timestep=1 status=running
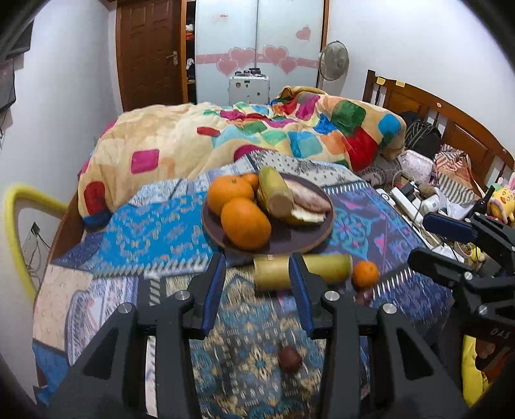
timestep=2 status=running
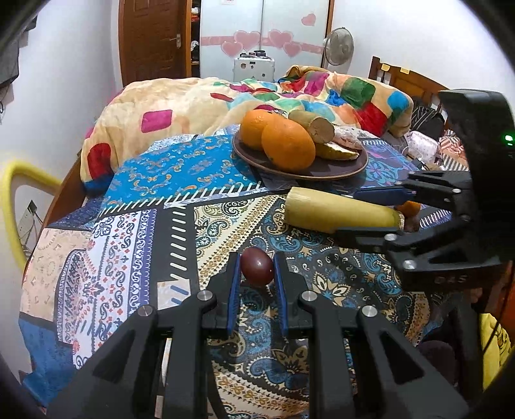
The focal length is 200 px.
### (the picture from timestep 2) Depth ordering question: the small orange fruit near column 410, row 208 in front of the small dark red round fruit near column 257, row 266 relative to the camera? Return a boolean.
false

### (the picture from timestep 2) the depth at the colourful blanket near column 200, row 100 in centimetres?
51.0 centimeters

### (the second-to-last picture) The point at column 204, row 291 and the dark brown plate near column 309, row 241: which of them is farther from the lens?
the dark brown plate near column 309, row 241

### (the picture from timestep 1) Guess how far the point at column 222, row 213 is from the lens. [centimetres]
22.1 centimeters

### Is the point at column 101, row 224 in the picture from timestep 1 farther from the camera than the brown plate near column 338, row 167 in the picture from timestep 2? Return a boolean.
true

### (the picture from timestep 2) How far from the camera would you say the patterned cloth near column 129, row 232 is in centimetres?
16.1 centimeters

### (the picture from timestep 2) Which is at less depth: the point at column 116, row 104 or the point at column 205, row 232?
the point at column 205, row 232

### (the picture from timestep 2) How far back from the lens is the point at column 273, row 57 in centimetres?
161.9 centimeters

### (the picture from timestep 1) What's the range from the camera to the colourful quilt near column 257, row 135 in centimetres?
62.9 centimeters

